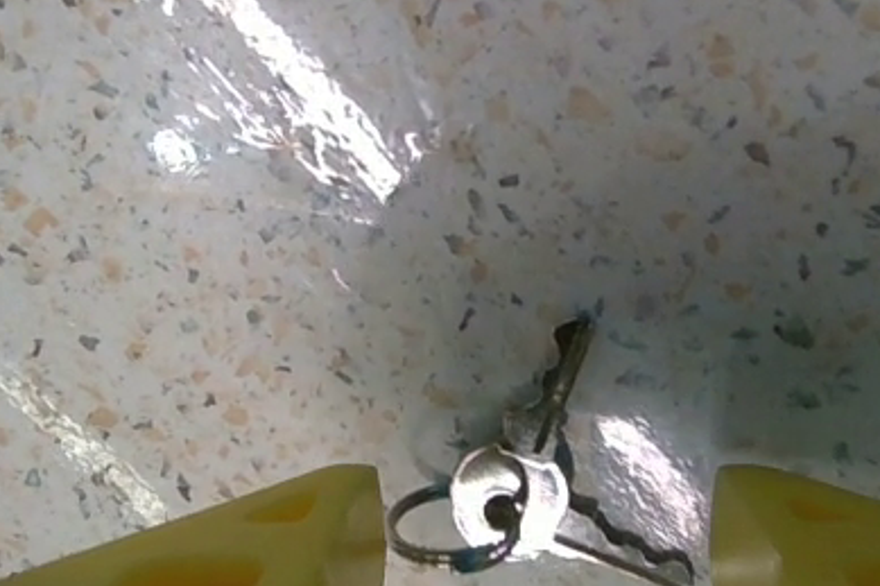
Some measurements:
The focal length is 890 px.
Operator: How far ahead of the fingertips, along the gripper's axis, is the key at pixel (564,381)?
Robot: 0.014 m
